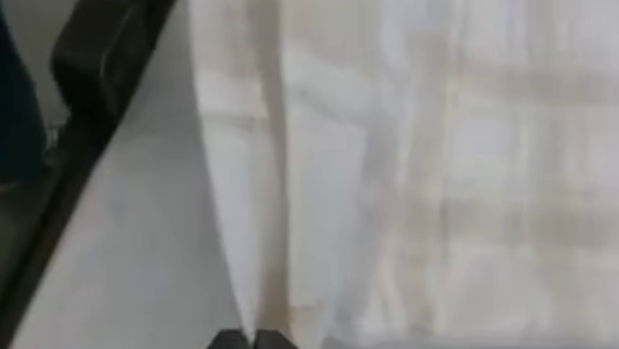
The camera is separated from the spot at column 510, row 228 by thirty-one centimetres.
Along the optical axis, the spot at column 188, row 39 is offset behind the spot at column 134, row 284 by six centimetres.
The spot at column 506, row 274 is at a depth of thirty centimetres.
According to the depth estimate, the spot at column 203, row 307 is twenty-eight centimetres from the camera.
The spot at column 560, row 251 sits thirty-two centimetres from the camera.
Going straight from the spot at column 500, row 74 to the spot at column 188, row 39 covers sixteen centimetres.
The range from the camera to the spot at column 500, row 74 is thirty-five centimetres.
